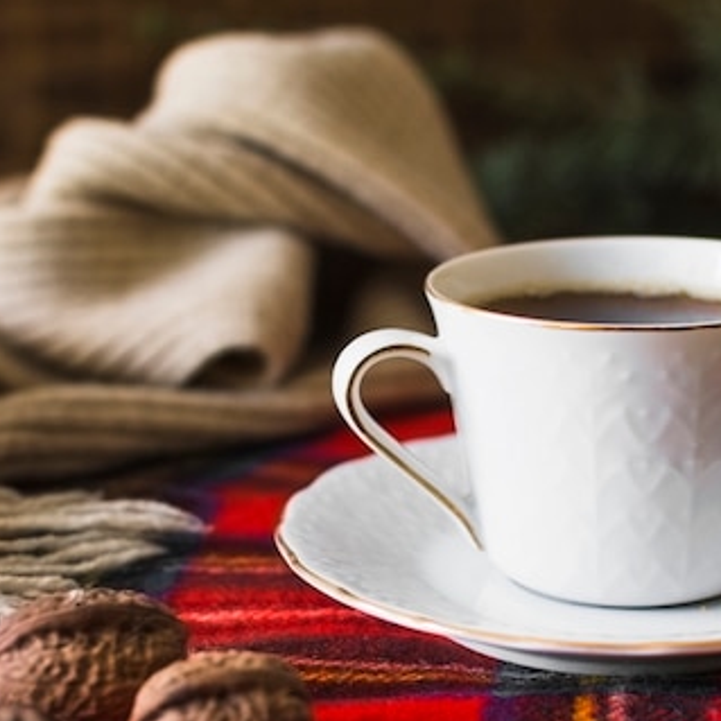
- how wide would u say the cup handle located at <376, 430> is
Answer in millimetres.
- 22 mm.
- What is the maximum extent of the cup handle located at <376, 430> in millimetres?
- 50 mm.
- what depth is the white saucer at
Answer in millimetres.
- 546 mm.
